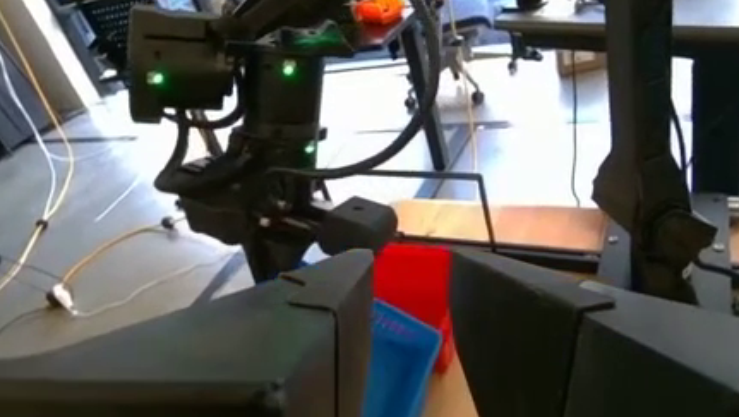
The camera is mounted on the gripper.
Operator: Given the spot at pixel (139,189) and the spot at pixel (390,323), return the one closer to the camera.
Robot: spot at pixel (390,323)
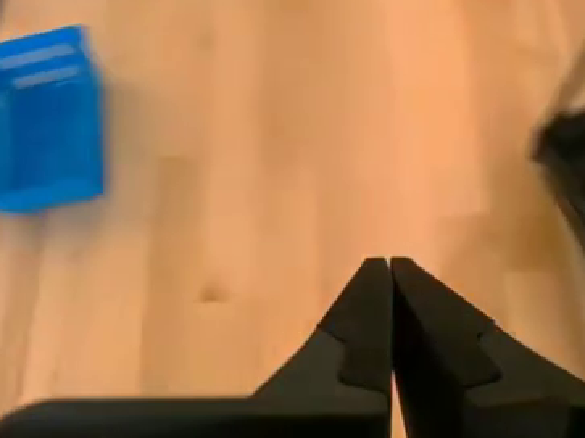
Operator: Given the spot at pixel (456,314) and the spot at pixel (237,253), return the one closer to the camera.
Robot: spot at pixel (456,314)
